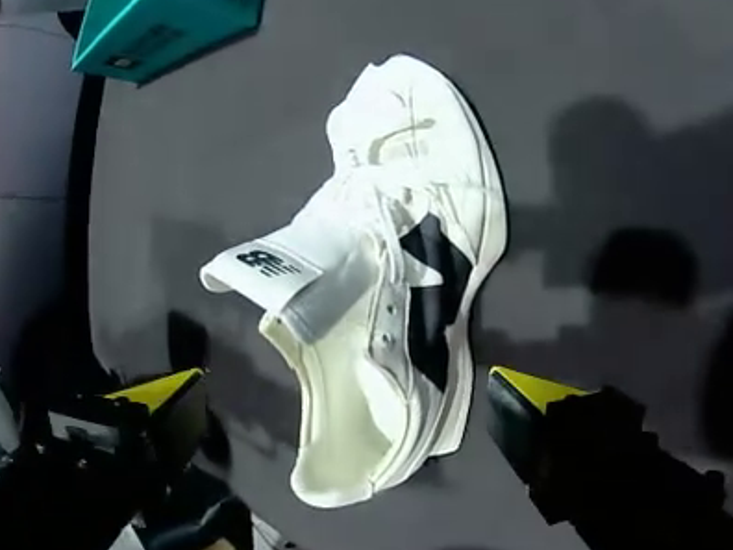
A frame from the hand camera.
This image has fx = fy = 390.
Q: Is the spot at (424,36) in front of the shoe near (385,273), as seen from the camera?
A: No
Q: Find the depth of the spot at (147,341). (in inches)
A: 22.8in
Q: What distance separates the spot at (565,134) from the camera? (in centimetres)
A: 21.5cm
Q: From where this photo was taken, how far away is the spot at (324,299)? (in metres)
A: 0.157m
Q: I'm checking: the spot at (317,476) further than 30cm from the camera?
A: No
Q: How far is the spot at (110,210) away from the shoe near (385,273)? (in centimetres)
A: 71.5cm
